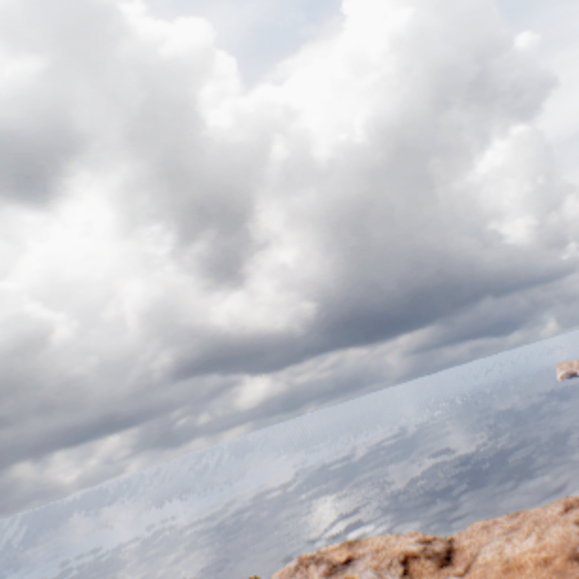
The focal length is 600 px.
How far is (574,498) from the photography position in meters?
43.4

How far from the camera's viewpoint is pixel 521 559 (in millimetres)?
33977

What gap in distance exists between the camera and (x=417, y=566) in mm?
40976

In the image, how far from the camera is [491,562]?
3454 centimetres

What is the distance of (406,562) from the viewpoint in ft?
135

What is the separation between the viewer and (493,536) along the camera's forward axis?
4314 cm

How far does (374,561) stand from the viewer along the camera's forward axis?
42375 millimetres
